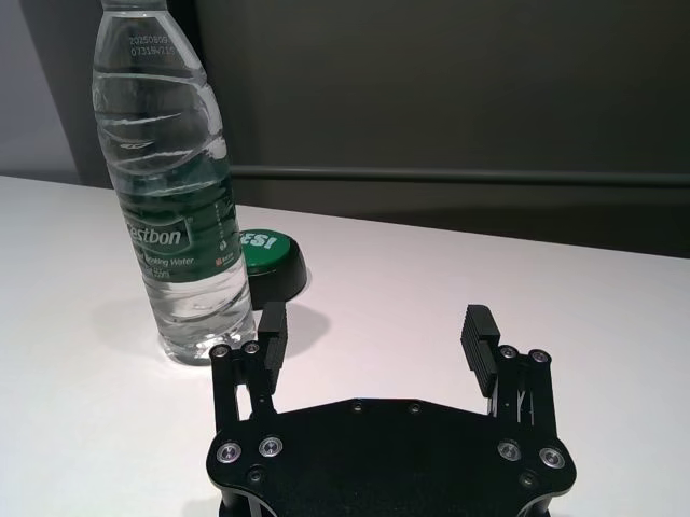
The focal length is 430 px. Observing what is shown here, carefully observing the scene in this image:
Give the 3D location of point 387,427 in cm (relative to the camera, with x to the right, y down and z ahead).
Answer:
(1.0, 4.1, 10.7)

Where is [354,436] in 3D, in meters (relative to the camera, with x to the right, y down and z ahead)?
(0.002, 0.043, 0.105)

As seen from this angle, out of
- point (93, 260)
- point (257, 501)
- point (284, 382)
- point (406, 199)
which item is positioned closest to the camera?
point (257, 501)

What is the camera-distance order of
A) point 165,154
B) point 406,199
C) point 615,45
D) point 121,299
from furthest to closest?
point 406,199 > point 615,45 > point 121,299 > point 165,154

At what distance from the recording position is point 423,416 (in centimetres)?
11.0

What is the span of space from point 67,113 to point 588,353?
68.8cm

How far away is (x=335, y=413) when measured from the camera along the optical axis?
0.111 meters

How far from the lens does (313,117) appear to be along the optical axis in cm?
89.3

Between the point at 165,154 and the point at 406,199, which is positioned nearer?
the point at 165,154

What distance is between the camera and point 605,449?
223mm

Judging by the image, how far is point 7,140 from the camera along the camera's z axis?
0.620 m

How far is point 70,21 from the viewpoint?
22.45 inches

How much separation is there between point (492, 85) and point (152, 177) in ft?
2.520

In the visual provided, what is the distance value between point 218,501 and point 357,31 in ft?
2.655

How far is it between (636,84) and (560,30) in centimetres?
17.6

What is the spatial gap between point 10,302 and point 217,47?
687 mm

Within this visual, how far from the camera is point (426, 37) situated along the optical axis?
0.779 meters

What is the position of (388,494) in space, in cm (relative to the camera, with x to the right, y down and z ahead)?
(0.9, 5.1, 9.2)

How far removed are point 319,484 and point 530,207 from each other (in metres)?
0.955

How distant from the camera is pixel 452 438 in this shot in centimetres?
10.4

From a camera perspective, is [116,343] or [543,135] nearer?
[116,343]

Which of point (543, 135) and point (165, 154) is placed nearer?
point (165, 154)

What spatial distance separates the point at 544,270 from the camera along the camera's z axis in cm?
37.9
